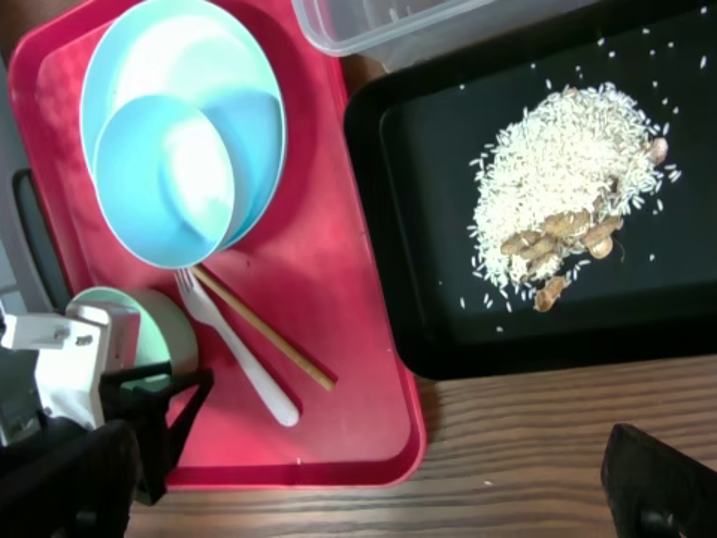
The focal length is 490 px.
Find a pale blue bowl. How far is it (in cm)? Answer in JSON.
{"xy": [160, 165], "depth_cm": 38.2}
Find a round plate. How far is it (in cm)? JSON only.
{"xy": [177, 50], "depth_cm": 35.5}
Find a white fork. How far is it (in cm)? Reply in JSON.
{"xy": [203, 311], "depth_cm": 39.5}
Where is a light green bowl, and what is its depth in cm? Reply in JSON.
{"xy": [168, 336], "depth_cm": 38.0}
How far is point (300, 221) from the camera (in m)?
0.355
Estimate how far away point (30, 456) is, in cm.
27.2
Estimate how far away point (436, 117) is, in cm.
30.7
